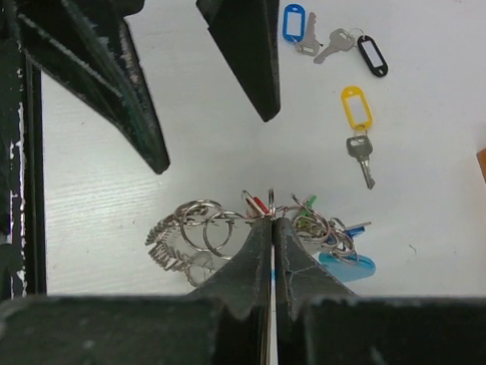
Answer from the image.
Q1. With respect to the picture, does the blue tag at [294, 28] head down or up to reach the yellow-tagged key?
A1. Down

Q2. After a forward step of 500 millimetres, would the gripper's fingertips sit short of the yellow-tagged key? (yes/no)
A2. No

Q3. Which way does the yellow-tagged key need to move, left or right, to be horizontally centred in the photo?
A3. Left

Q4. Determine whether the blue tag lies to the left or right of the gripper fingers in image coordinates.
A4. Right

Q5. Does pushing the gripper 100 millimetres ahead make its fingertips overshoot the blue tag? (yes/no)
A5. No

